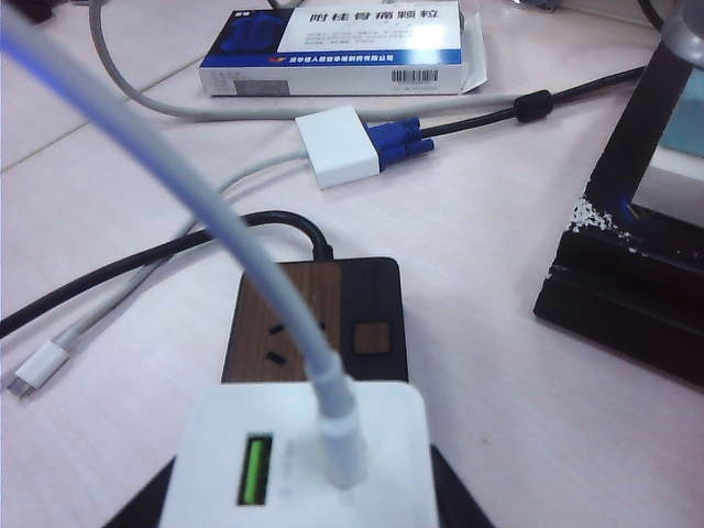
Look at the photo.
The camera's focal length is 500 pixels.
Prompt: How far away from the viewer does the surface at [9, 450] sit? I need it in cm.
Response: The camera sees the surface at [9, 450] at a depth of 21.1 cm.

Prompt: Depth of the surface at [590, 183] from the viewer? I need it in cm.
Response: Seen from the camera, the surface at [590, 183] lies at a depth of 22.2 cm.

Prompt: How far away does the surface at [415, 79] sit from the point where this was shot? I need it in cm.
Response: The surface at [415, 79] has a depth from the camera of 35.6 cm.

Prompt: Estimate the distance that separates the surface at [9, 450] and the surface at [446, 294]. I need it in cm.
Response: A straight line from the surface at [9, 450] to the surface at [446, 294] would be 20.6 cm long.

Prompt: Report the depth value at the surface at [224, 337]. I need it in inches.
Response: Along the camera's viewing axis, the surface at [224, 337] is 9.5 in out.

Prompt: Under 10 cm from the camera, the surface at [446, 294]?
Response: No.

